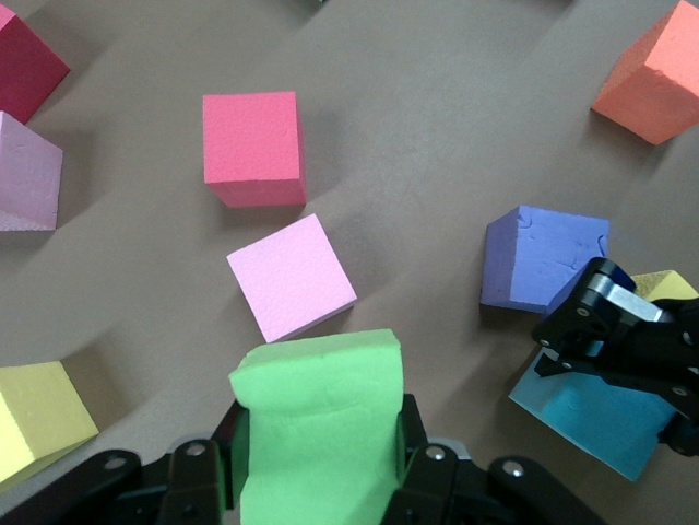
Seen from the camera, the cube at [649, 95] lies at a depth of 30 cm.
The width of the pale pink block at [292, 279] is 6 cm.
The camera sees the yellow block at [45, 418] at a depth of 26 cm.
